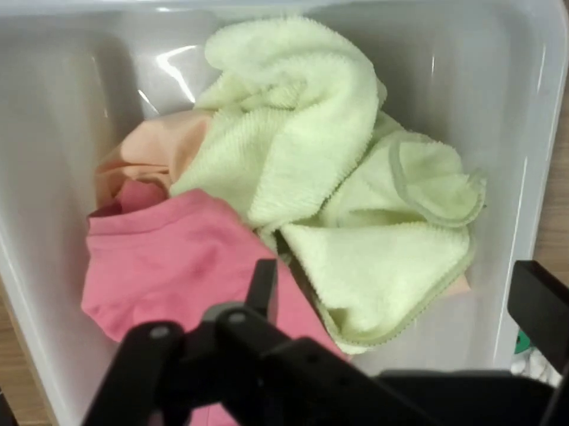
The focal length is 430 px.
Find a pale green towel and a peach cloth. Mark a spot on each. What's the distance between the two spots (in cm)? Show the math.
Pale green towel: pixel (297, 89), depth ≈ 22.5 cm
Peach cloth: pixel (152, 157), depth ≈ 27.9 cm
Gap in the image plane ≈ 9.9 cm
Depth gap = 27.9 − 22.5 = 5.4 cm
Straight-line distance = √(gap in the image plane² + depth gap²) = √(9.9² + 5.4²) = 11.3 cm
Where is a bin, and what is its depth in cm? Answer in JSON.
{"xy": [60, 68], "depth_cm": 24.3}
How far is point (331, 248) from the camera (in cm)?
20.9
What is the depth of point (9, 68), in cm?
20.9
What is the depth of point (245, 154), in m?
0.235
